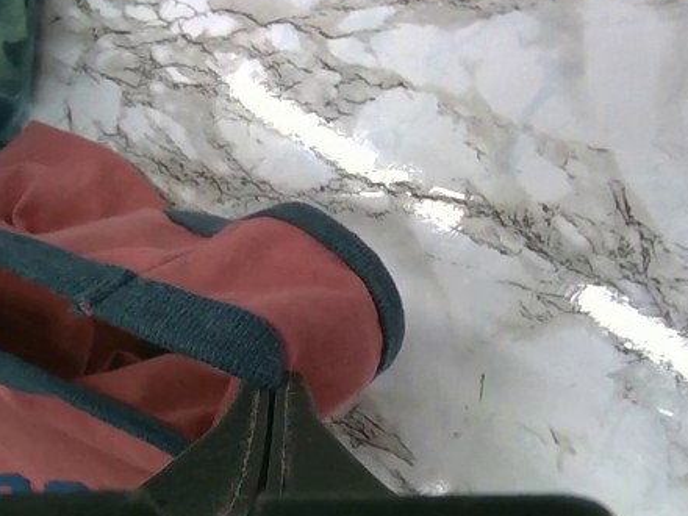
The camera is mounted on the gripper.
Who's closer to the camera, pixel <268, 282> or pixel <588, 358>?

pixel <268, 282>

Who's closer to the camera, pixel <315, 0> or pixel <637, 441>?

pixel <637, 441>

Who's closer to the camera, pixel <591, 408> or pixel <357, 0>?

pixel <591, 408>

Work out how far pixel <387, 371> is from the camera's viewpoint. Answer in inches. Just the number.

11.7

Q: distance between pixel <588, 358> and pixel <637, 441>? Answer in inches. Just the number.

1.6

